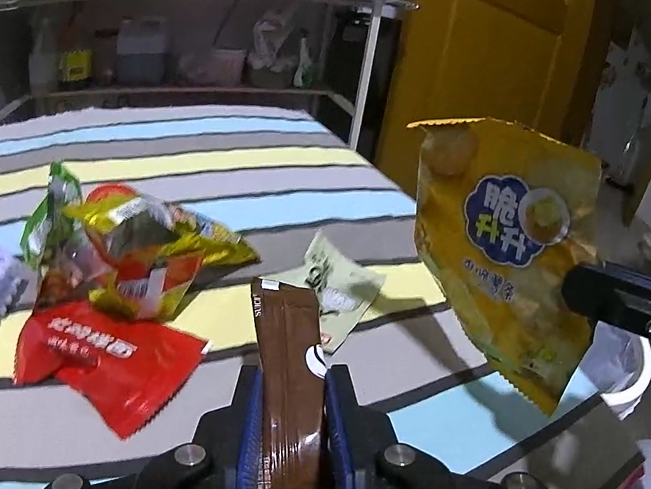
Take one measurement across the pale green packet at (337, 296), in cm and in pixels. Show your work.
Actual size ≈ 4.6 cm
Edge pixels: (305, 261), (359, 319)
Size in pixels = √((359 − 305)² + (319 − 261)²) = 79 px
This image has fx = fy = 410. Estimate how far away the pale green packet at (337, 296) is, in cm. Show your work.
Depth = focal length × actual size / size in pixels = 410 × 4.6 / 79 = 23.9 cm
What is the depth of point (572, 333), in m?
0.13
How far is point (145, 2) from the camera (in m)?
1.00
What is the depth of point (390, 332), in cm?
22.1
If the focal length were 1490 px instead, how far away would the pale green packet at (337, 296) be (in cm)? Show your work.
Depth = focal length × actual size / size in pixels = 1490 × 4.6 / 79 = 86.8 cm
